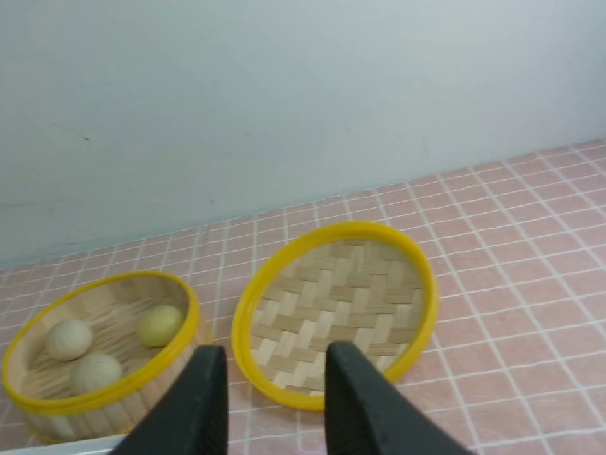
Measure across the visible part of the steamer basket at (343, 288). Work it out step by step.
Actual size ≈ 22.0 cm
Edges: (235, 352), (432, 275)
Apparent size = √((432 − 235)² + (352 − 275)²) = 212 px
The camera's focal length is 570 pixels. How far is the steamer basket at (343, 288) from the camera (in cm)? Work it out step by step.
Depth = focal length × actual size ÷ apparent size = 570 × 22.0 ÷ 212 = 59.2 cm
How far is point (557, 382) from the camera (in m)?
0.490
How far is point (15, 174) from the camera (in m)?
0.928
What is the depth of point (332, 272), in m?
0.646
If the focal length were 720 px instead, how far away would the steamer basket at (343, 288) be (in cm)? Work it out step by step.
Depth = focal length × actual size ÷ apparent size = 720 × 22.0 ÷ 212 = 74.7 cm
